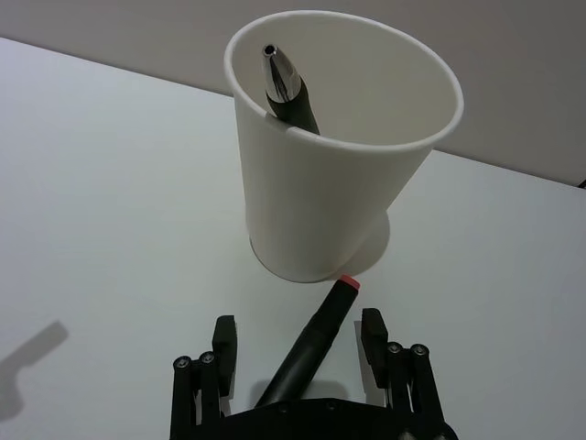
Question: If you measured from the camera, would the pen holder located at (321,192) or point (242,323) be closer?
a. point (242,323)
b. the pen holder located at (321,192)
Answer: b

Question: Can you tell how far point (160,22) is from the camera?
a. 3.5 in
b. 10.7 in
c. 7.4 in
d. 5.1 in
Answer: b

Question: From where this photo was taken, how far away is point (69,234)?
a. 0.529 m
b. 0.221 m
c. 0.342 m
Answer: b

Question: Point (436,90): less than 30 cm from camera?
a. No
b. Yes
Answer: b

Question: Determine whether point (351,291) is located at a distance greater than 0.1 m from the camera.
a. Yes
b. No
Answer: a

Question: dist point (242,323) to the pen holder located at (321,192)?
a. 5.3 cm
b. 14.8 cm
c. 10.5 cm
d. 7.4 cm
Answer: c

